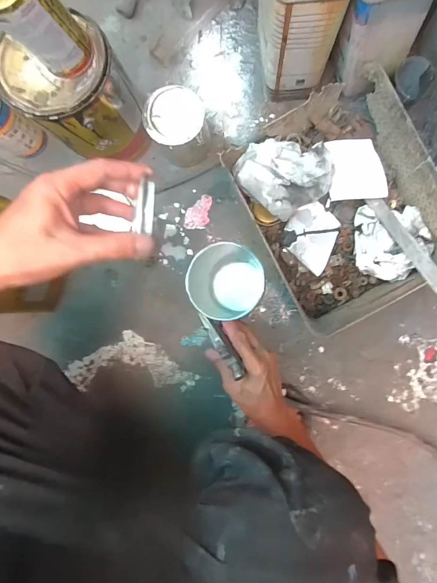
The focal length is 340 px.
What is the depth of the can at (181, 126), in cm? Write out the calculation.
Edge pixels: (177, 85), (177, 166)
Real size ~ 14.8 cm
Size in pixels = 166 - 85 = 81 px
Distance = focal length * real size / size in pixels = 340 * 14.8 / 81 = 62.1 cm
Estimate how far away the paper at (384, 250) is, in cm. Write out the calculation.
Edge pixels: (354, 244), (434, 244)
Real size ~ 14.0 cm
Size in pixels = 434 - 354 = 80 px
Distance = focal length * real size / size in pixels = 340 * 14.0 / 80 = 59.5 cm
